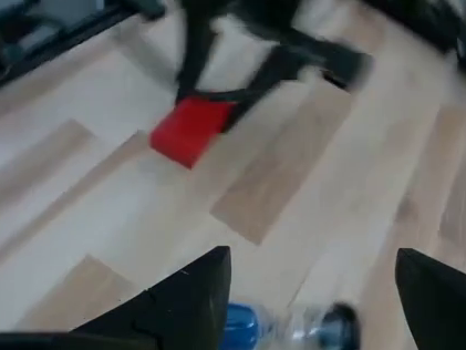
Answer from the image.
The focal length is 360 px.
To grasp the red block located at [183, 134], what opening width is needed? (in centimetres) Format: JSON
Answer:
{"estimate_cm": 3.4}
please estimate depth for the red block located at [183, 134]
(in centimetres) Format: JSON
Answer:
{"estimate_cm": 24.9}
